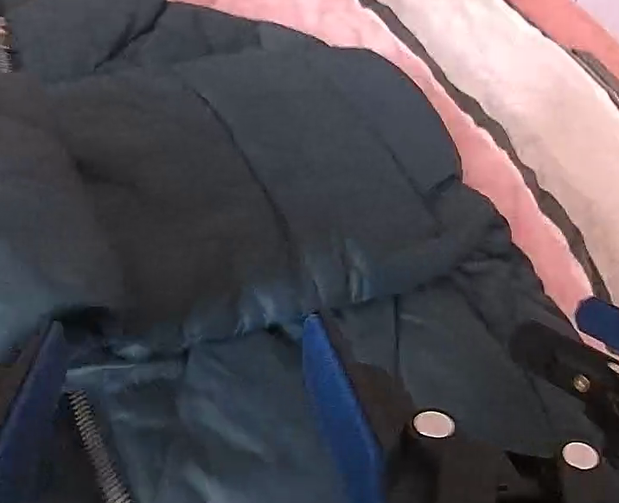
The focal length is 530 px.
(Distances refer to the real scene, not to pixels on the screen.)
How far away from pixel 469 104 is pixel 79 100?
0.353 metres

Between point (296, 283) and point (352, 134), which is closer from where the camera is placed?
point (296, 283)

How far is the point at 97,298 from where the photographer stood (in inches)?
6.81

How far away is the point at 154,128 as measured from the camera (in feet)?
0.860

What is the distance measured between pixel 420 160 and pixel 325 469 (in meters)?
0.191

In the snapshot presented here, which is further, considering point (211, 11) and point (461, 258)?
point (211, 11)

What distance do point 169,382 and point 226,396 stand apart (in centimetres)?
2.3

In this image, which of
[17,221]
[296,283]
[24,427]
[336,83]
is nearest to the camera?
[24,427]

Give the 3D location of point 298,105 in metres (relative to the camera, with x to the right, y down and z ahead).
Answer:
(-0.005, -0.086, 0.309)

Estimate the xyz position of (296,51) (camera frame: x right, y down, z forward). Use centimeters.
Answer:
(-0.5, -13.6, 34.9)

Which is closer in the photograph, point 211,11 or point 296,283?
point 296,283

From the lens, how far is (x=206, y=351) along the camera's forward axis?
0.210 meters

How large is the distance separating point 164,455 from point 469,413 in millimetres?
141

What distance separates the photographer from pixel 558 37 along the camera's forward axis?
716 mm

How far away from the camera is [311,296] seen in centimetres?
23.1

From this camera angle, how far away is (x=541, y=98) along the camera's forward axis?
0.550 metres

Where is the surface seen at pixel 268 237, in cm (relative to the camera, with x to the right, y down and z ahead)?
(-1.9, -0.7, 24.3)

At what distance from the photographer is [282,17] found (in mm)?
451

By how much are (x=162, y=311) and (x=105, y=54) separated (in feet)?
0.622

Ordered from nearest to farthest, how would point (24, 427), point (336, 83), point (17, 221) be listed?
1. point (24, 427)
2. point (17, 221)
3. point (336, 83)

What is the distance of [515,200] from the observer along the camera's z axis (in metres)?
0.403

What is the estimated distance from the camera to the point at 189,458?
18.5 cm

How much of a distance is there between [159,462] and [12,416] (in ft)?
0.378
